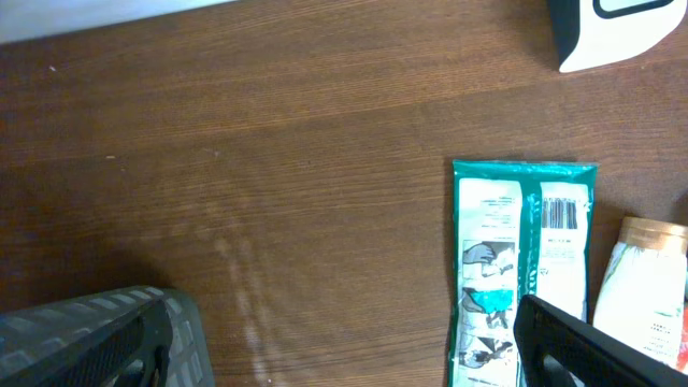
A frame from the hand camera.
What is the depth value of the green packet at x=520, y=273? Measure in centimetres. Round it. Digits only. 34
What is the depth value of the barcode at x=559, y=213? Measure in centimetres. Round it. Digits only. 34
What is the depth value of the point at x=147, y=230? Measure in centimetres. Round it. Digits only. 39
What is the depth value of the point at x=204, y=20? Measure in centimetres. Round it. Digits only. 40
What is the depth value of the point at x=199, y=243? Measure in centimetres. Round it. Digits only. 39
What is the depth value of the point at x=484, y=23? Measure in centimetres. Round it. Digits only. 37
